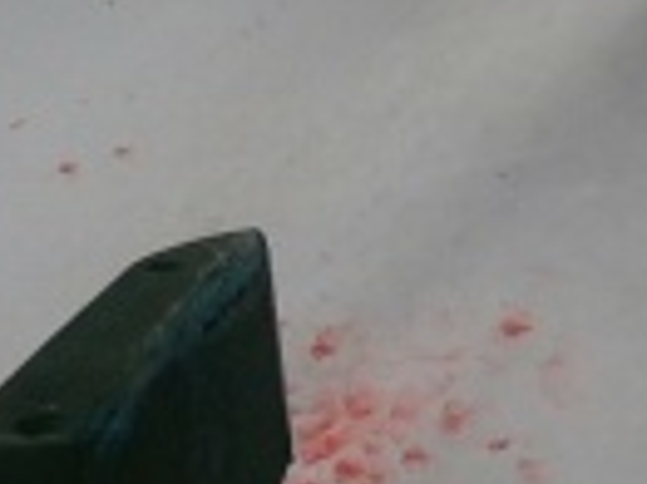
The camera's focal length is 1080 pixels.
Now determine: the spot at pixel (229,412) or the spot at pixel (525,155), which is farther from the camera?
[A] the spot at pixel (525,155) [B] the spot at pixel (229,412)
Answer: A
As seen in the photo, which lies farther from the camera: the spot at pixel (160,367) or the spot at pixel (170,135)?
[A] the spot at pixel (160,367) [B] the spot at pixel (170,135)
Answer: B
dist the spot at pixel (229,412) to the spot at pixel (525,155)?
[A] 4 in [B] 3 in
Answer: A
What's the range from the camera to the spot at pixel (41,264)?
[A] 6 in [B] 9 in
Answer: B
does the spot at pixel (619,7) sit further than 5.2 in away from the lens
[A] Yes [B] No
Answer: A
